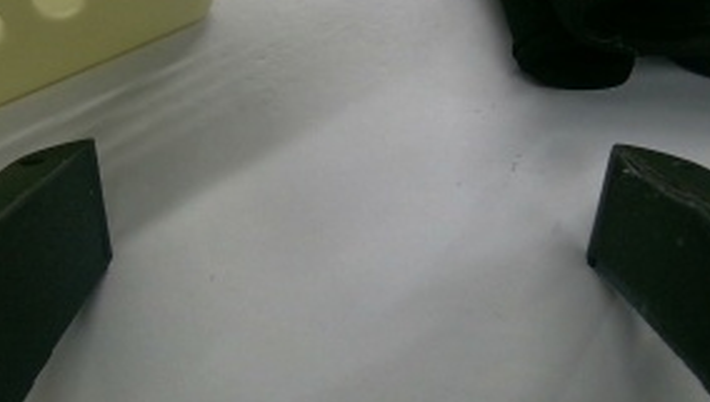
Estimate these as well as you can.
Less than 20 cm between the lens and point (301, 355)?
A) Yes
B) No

A)

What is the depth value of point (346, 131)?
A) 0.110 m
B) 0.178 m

A)

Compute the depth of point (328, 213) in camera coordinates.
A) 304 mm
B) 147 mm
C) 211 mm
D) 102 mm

D)

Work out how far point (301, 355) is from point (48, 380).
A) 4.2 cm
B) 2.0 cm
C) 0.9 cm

A)

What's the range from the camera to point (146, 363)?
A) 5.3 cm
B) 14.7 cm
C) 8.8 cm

C)

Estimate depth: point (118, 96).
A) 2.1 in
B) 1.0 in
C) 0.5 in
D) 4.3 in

D)

